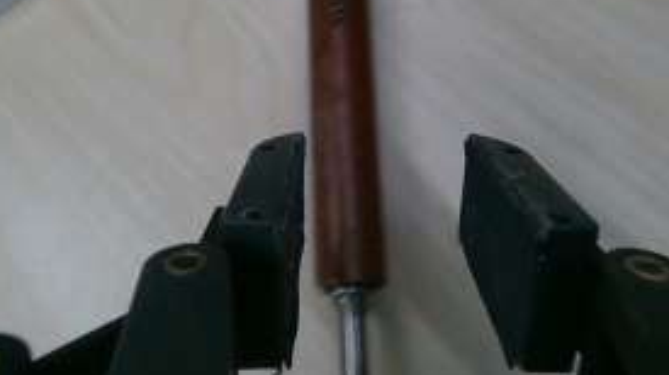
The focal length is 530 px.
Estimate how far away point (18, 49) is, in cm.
17.3
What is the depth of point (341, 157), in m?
0.13
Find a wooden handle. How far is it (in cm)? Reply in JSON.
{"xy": [341, 88], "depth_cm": 13.8}
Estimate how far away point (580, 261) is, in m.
0.07
